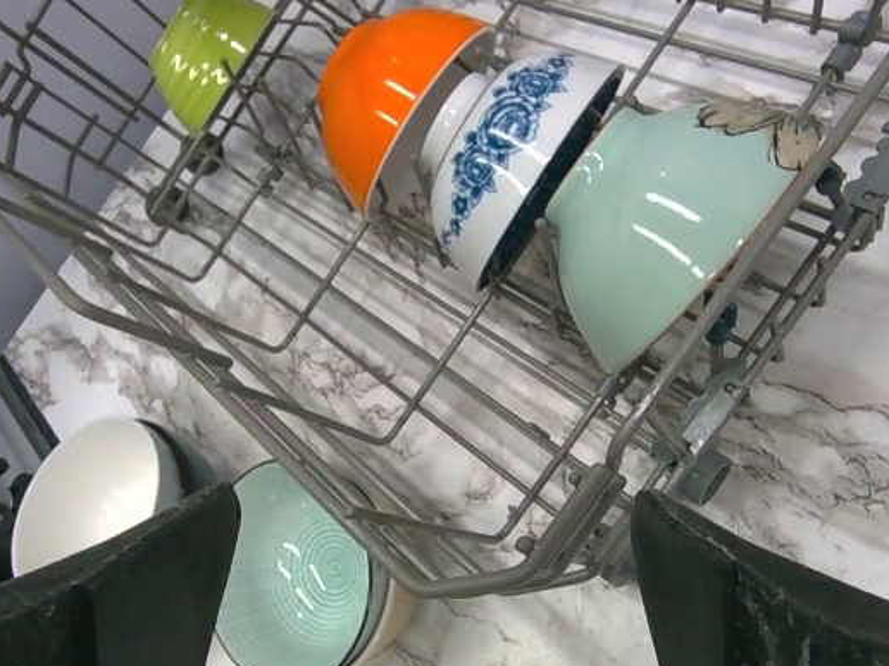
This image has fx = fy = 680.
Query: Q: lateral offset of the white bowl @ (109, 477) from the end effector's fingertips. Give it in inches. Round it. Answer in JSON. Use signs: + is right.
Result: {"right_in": -9}
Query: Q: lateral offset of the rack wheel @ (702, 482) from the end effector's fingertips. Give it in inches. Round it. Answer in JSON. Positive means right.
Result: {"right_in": 5}
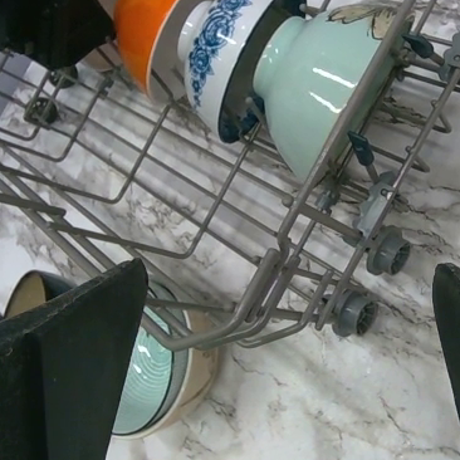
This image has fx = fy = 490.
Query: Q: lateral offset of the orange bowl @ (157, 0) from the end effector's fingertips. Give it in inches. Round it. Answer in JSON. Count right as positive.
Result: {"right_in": -4}
